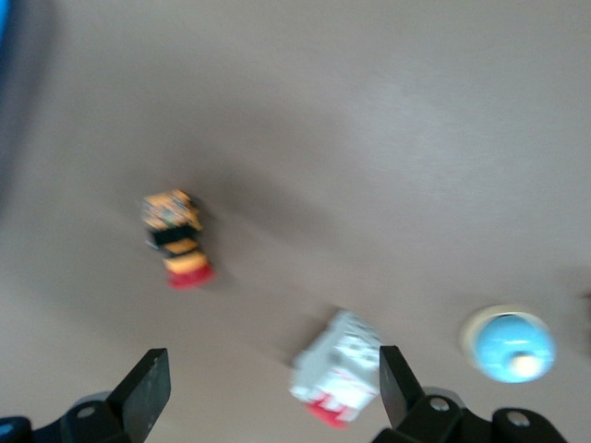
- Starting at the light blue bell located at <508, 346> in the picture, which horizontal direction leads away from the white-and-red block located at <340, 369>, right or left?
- right
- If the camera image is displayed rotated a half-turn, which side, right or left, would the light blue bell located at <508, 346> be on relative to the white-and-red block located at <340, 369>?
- left
